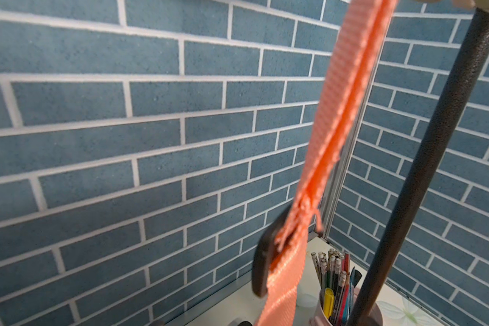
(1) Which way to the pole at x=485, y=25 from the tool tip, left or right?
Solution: right
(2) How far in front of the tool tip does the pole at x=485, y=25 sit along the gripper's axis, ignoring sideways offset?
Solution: 109 millimetres
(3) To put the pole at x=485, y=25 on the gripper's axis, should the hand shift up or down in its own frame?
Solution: up
